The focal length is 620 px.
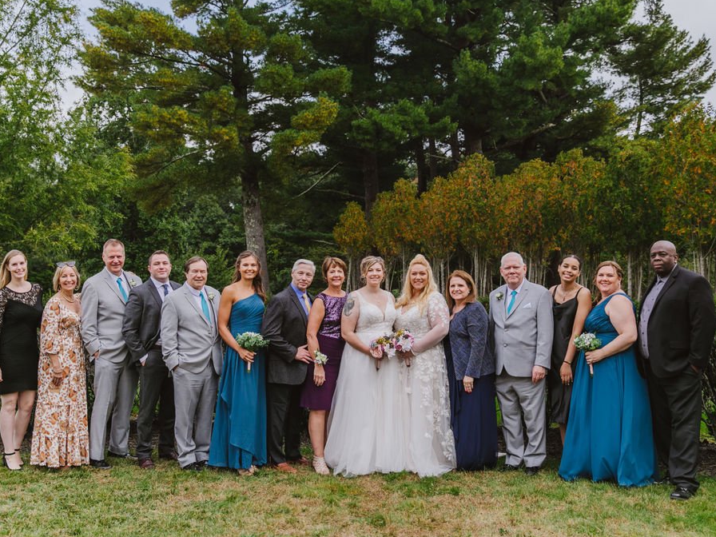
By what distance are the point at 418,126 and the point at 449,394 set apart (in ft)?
52.8

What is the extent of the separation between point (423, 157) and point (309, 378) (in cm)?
2302

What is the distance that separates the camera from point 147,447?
21.1ft

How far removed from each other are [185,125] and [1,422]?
13844 millimetres

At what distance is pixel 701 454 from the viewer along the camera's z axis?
22.6 feet

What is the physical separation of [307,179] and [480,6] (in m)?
12.6

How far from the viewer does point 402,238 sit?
2422 centimetres

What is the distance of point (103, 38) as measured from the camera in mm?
19553

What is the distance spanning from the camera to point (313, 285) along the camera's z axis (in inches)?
1153

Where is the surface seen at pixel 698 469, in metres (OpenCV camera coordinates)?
(3.47, 2.05, 6.34)

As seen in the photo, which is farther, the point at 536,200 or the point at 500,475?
the point at 536,200

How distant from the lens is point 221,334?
6.30 meters

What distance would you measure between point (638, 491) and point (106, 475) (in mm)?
4975

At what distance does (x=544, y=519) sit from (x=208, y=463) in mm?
3325

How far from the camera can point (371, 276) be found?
631 centimetres

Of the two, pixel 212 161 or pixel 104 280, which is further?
pixel 212 161

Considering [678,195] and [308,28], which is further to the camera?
[308,28]

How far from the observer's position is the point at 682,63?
3179cm

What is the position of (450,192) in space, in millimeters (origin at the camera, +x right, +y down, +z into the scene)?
(3227, -2640, 21725)

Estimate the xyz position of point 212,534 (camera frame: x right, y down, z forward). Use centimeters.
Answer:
(-107, 196, 458)

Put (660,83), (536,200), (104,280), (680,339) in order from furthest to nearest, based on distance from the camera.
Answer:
(660,83) > (536,200) > (104,280) > (680,339)

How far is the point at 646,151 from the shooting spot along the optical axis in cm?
2033

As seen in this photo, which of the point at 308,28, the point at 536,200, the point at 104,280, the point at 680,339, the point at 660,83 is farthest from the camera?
the point at 660,83
